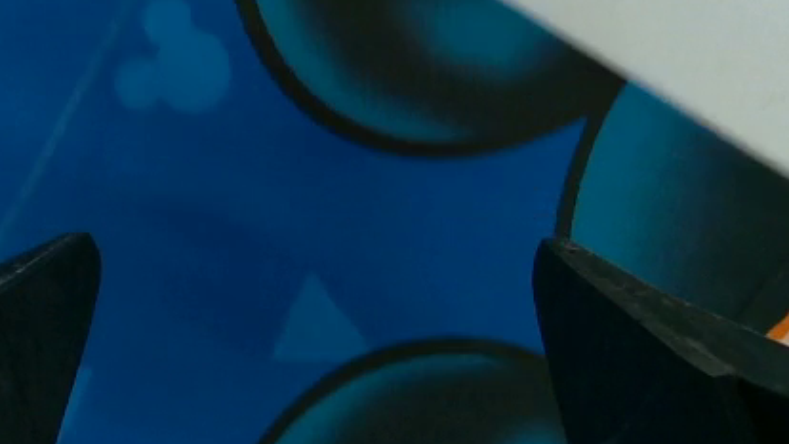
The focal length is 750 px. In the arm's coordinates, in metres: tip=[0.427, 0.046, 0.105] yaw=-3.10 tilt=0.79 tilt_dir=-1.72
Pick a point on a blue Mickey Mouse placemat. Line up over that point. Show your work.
Blue Mickey Mouse placemat: at (319, 151)
Spot straight below the gripper: (277, 194)
Gap right in the image: about 0.013 m
Gap up in the image: about 0.012 m
Image right, in the arm's axes = (cos(yaw), sin(yaw)) = (cos(-3.10), sin(-3.10)) = (-0.999, -0.042)
Image up, in the arm's axes = (-sin(yaw), cos(yaw)) = (0.042, -0.999)
Move = gap right * image right + gap up * image up = 0.013 * (-0.999, -0.042) + 0.012 * (0.042, -0.999) = (-0.012, -0.013) m
Goal = tip + move = (0.427, 0.046) + (-0.012, -0.013) = (0.415, 0.033) m
Distance to move = sqrt((-0.012)^2 + (-0.013)^2) = 0.018 m
Already lined up (within 0.02 m)? 0.018 < 0.02, so yes
